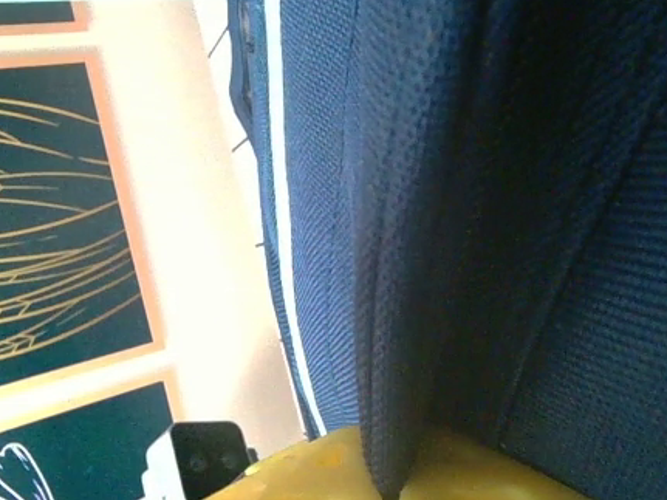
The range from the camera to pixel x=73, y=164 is 65 centimeters.
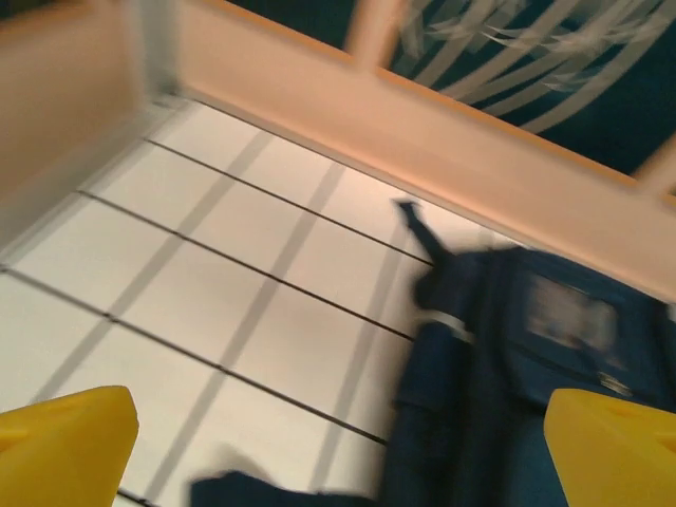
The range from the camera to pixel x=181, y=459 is 28 centimeters.
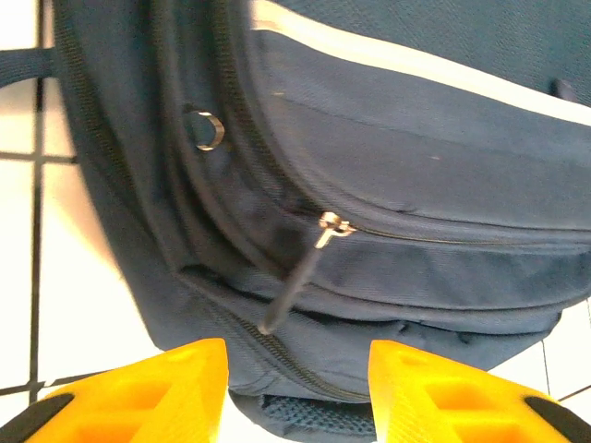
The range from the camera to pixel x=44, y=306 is 16 centimeters.
